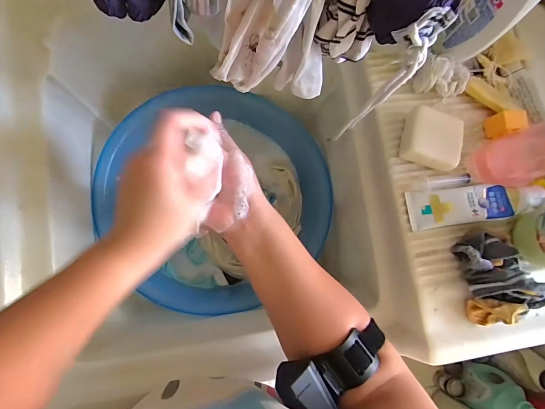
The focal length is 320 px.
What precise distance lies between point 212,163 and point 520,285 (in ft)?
1.14

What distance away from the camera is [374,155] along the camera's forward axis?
17.06 inches

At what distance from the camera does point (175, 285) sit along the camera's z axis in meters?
0.54

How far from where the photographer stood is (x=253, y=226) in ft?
1.00

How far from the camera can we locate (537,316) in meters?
0.41

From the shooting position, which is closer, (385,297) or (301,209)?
(385,297)

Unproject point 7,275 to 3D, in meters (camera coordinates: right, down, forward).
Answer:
(-0.302, 0.081, 0.358)

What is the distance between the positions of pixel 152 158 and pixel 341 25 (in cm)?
17.7

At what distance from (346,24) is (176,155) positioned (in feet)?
0.54

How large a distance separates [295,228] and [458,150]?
28.1 centimetres

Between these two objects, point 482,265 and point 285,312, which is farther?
point 482,265

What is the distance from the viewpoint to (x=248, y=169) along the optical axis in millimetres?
316

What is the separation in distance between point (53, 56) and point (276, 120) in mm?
340

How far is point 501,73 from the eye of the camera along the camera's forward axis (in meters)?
0.46

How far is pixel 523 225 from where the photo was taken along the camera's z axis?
0.40 metres

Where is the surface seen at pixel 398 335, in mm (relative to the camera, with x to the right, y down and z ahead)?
(158, 165, 418)

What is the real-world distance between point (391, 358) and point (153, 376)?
25.0 centimetres

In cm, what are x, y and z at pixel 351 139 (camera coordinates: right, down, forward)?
(11.2, -9.4, 47.1)

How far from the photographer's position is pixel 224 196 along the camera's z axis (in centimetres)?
31.0

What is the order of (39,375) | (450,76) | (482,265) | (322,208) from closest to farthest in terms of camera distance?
(39,375) → (482,265) → (450,76) → (322,208)

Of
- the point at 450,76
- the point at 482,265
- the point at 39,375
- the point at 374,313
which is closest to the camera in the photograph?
the point at 39,375

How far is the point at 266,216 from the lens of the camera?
310mm

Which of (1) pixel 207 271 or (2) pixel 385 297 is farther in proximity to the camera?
(1) pixel 207 271
